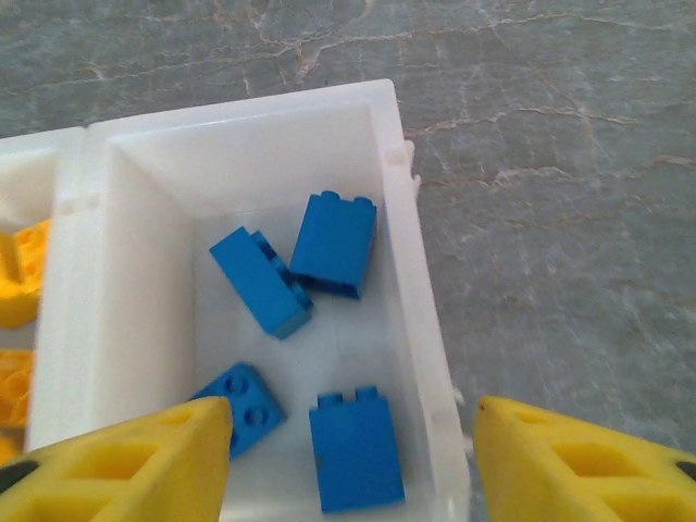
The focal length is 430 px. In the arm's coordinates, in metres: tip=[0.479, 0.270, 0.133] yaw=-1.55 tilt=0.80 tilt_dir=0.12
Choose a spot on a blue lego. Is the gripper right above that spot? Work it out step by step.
Blue lego: pixel (356, 456)
Going straight down, the gripper lands at: (373, 413)
Error right in the image ≈ -0.007 m
Error up in the image ≈ -0.016 m
Image right, in the arm's axes = (cos(yaw), sin(yaw)) = (cos(-1.55), sin(-1.55)) = (0.021, -1.000)
Image up, in the arm's axes = (-sin(yaw), cos(yaw)) = (1.000, 0.021)
Move = error right × image right + error up × image up = -0.007 × (0.021, -1.000) + (-0.016) × (1.000, 0.021) = (-0.016, 0.007) m
Target = tip + move = (0.479, 0.270) + (-0.016, 0.007) = (0.463, 0.277) m
Distance to move = √((-0.016)² + 0.007²) = 0.017 m
Lined up (within 0.02 m)? 0.017 < 0.02, so yes
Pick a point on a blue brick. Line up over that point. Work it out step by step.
Blue brick: pixel (332, 252)
Going straight down, the gripper lands at: (373, 413)
Error right in the image ≈ -0.017 m
Error up in the image ≈ 0.066 m
Image right, in the arm's axes = (cos(yaw), sin(yaw)) = (cos(-1.55), sin(-1.55)) = (0.021, -1.000)
Image up, in the arm's axes = (-sin(yaw), cos(yaw)) = (1.000, 0.021)
Move = error right × image right + error up × image up = -0.017 × (0.021, -1.000) + 0.066 × (1.000, 0.021) = (0.066, 0.018) m
Target = tip + move = (0.479, 0.270) + (0.066, 0.018) = (0.545, 0.288) m
Distance to move = √(0.066² + 0.018²) = 0.068 m
Lined up to begin with (within 0.02 m)? 0.068 ≥ 0.02, so no
